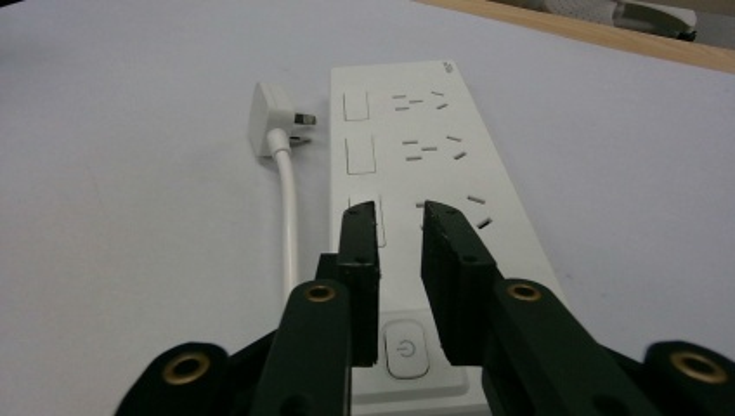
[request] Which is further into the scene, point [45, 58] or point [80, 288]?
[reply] point [45, 58]
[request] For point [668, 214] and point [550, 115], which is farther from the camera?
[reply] point [550, 115]
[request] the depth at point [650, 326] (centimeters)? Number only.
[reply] 15.0
